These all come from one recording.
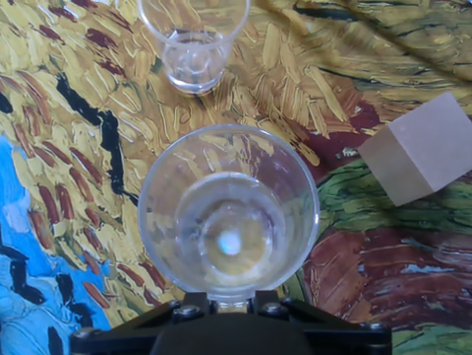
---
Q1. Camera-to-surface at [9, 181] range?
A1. 340 millimeters

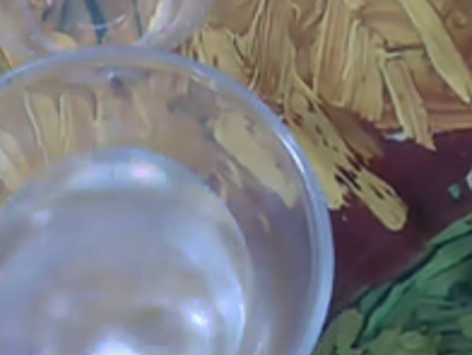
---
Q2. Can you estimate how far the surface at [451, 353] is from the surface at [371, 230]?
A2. 53 millimeters

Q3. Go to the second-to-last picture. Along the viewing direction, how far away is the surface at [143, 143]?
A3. 359 millimeters

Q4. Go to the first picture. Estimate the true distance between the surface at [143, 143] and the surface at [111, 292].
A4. 116 millimeters

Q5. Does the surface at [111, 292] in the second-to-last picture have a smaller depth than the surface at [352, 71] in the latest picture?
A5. yes

